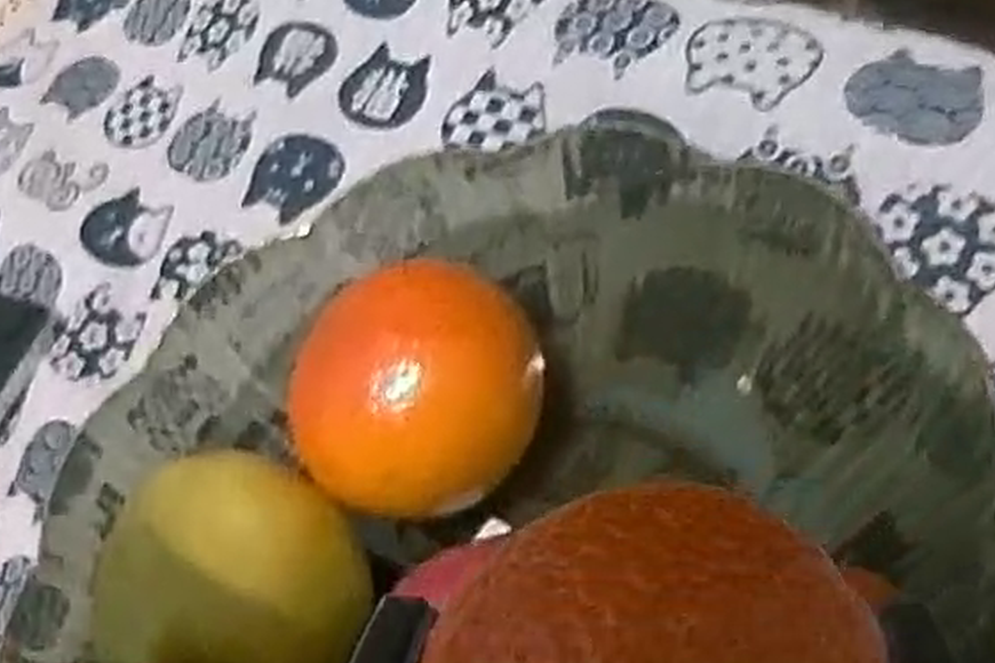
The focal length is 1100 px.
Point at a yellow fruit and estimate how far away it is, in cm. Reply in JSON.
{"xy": [230, 575], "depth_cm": 23.2}
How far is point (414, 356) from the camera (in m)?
0.252
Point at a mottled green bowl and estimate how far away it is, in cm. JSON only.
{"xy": [732, 326], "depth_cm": 29.7}
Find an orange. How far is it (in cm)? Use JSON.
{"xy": [416, 374], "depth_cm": 25.1}
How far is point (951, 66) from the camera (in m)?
0.307
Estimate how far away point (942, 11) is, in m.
0.732
